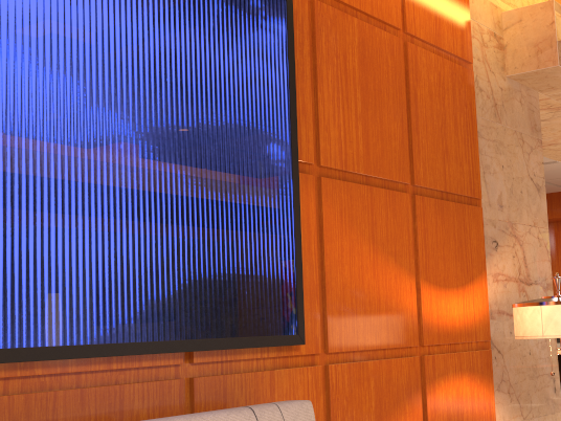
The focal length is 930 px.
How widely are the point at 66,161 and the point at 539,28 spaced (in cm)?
371

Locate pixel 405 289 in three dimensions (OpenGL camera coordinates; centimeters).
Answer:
(60, -38, -444)

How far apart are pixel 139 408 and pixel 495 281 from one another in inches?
112

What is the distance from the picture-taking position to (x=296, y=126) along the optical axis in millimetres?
3802

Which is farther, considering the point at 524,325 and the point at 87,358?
the point at 524,325

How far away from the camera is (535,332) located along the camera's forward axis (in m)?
4.28

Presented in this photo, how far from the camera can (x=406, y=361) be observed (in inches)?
172

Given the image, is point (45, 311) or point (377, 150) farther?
point (377, 150)

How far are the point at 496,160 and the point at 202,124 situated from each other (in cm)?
268

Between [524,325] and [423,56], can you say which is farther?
[423,56]

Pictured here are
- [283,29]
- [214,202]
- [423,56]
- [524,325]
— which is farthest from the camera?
[423,56]

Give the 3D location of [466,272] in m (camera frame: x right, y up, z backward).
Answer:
(1.01, -0.34, -4.96)

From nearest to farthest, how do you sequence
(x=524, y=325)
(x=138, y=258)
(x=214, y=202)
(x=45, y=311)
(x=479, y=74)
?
1. (x=45, y=311)
2. (x=138, y=258)
3. (x=214, y=202)
4. (x=524, y=325)
5. (x=479, y=74)

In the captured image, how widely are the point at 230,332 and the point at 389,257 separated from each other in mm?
1231

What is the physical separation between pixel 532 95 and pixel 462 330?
2.01m

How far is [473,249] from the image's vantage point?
506cm

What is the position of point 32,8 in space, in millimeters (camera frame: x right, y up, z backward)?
(-732, 601, -2851)

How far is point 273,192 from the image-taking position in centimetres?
365

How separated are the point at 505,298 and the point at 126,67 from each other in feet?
10.2

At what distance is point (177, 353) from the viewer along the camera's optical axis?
3.23 meters

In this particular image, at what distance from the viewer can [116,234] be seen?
301 centimetres

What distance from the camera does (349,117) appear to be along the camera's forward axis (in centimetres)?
422

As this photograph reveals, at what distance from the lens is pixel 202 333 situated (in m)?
3.26
